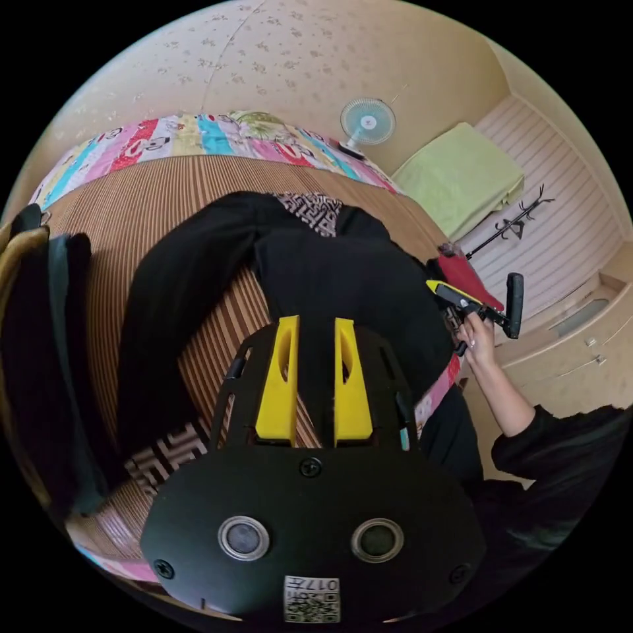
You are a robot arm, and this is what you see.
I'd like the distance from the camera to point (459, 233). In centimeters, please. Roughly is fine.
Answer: Somewhere near 145 centimeters.
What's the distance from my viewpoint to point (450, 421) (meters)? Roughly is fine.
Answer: Somewhere near 0.37 meters.
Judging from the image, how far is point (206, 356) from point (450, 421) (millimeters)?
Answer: 552 millimeters or so.
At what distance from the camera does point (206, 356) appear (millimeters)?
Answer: That's 193 millimeters.
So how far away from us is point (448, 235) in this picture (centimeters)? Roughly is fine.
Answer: About 145 centimeters from the camera.
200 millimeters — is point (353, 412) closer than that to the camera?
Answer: yes
